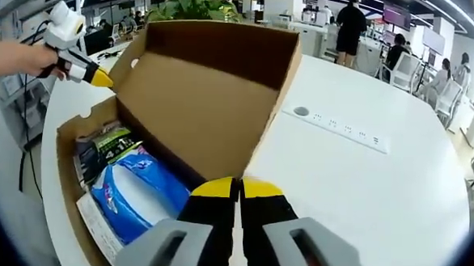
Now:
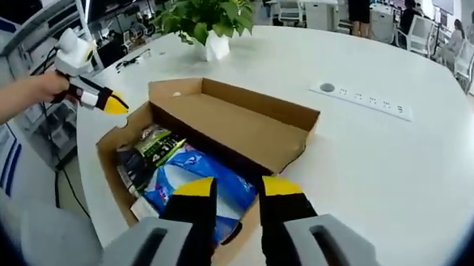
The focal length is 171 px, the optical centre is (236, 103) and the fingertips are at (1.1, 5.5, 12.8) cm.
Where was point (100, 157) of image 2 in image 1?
[58, 143]
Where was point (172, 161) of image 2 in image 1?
[122, 161]
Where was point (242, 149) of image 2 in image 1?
[194, 161]
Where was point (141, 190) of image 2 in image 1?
[89, 186]
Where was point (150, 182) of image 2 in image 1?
[98, 179]
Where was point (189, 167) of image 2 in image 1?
[137, 171]
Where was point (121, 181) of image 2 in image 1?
[75, 173]
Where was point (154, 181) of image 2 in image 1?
[102, 179]
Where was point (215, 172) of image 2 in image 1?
[163, 181]
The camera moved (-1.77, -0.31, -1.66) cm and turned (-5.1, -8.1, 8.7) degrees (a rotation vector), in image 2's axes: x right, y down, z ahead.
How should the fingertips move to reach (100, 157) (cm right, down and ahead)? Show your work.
Same point in image 1: (58, 143)
Lens distortion: too large to triangulate
Depth by eye ≈ 21.8 cm
Right of the camera ≈ -23.8 cm
Down from the camera ≈ 9.4 cm
Offset = (right, down, depth) - fingertips = (-23.8, 9.4, 21.8) - (1.1, 5.5, 12.8) = (-24.9, 3.9, 9.0) cm
Between the fingers? no
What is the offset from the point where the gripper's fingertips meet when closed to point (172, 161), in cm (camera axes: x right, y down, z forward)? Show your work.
Same point in image 1: (122, 161)
Lens distortion: too large to triangulate
Depth by eye ≈ 19.8 cm
Right of the camera ≈ -8.2 cm
Down from the camera ≈ 7.4 cm
Offset = (right, down, depth) - fingertips = (-8.2, 7.4, 19.8) - (1.1, 5.5, 12.8) = (-9.3, 1.9, 7.0) cm
Between the fingers? no
